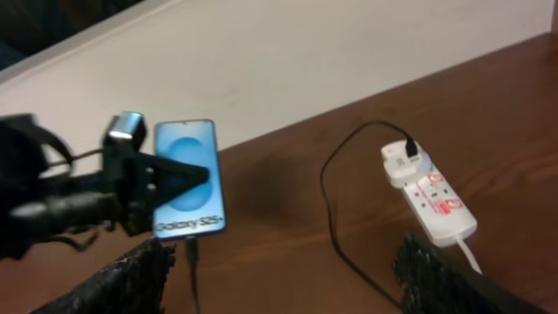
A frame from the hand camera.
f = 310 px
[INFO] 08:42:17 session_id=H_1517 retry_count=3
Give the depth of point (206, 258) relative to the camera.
585 mm from the camera.
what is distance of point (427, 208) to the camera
The depth is 455 mm.
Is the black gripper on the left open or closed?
It's hard to tell, because the gripper is blurry and its fingers aren't clearly visible.
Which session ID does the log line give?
The session ID is H_1517.
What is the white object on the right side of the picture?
A power strip
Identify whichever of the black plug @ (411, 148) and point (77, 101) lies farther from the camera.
That would be point (77, 101).
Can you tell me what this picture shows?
A black robotic gripper reaches in from the left by a phone on a brown surface, with a white power strip and a black cable on the right and a pale wall behind.
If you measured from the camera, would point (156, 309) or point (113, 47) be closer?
Point (156, 309) is closest.
